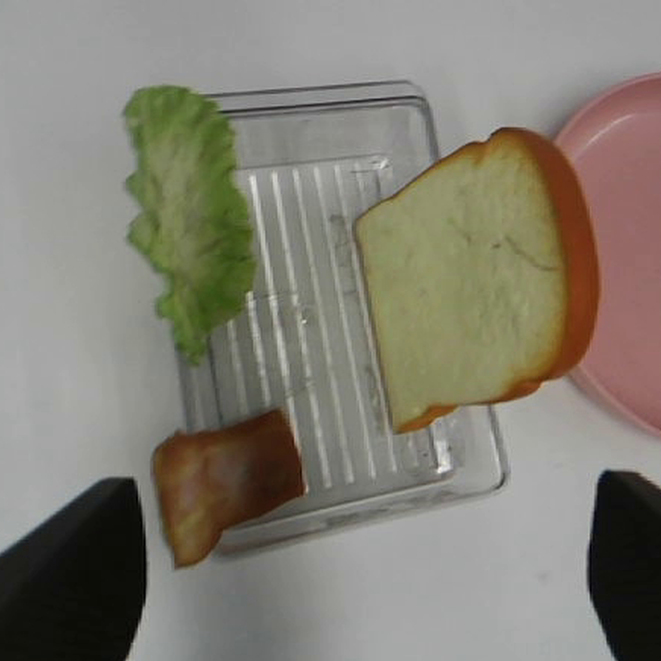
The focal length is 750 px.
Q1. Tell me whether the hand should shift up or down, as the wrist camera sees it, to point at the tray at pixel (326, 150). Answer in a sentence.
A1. Seen from the hand camera, aiming at the tray at pixel (326, 150) calls for a shift up.

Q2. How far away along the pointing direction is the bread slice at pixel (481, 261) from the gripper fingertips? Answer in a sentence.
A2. Only counting the approach direction, the bread slice at pixel (481, 261) is forward of the fingertip plane by 18.2 centimeters.

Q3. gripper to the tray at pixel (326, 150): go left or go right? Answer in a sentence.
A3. Measured against the claw, the tray at pixel (326, 150) lies left.

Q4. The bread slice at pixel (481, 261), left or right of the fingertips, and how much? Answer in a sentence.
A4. The left/right gap between the gripper fingers and the bread slice at pixel (481, 261) measures 4.8 centimeters to the right.

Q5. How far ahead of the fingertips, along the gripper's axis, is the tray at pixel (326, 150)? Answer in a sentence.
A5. Along where the gripper points, the separation between its tips and the tray at pixel (326, 150) is 29.5 centimeters.

